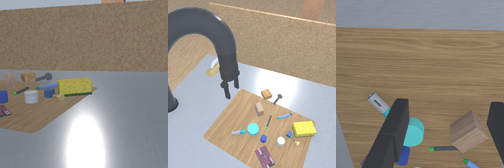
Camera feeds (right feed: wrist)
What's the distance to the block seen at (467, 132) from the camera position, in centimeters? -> About 24.5 cm.
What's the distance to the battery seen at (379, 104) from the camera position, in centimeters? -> About 27.4 cm.
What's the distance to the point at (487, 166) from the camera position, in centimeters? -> About 34.0 cm.
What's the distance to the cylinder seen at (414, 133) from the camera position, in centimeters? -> About 28.7 cm.
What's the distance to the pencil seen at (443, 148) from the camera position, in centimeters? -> About 32.1 cm.
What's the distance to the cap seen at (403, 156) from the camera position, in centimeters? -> About 31.6 cm.
